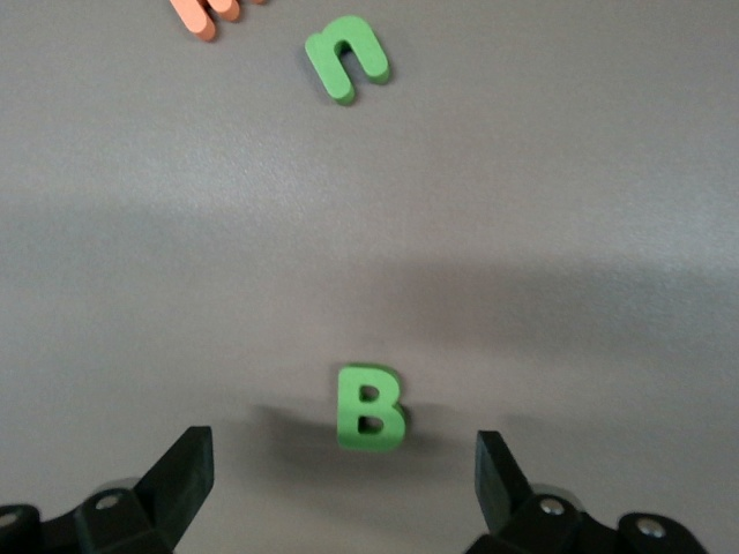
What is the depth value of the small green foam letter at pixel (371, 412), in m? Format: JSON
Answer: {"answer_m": 0.162}
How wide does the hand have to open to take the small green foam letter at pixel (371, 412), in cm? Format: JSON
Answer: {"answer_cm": 2.3}
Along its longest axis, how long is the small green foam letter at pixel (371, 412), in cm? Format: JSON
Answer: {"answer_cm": 3.2}
